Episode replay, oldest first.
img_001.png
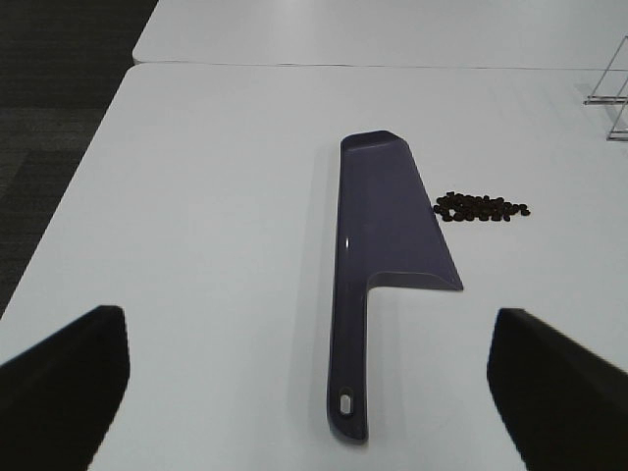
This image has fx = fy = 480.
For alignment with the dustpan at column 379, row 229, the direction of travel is right.
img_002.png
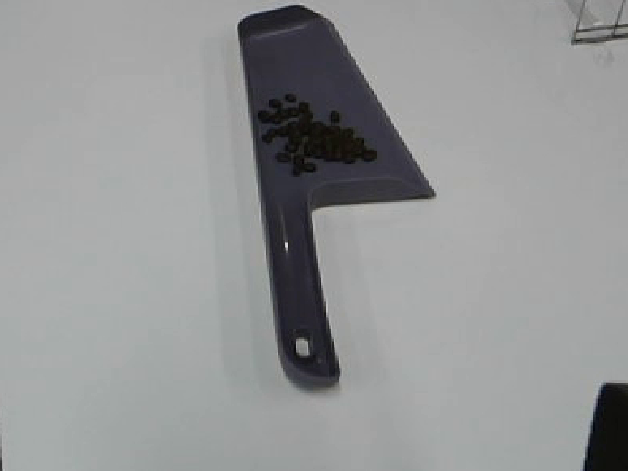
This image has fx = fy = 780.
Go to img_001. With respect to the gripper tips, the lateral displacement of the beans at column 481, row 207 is 18.1 cm right.
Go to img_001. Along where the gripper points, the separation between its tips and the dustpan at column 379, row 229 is 33.5 cm.
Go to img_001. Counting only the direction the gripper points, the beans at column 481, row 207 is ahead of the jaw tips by 36.9 cm.
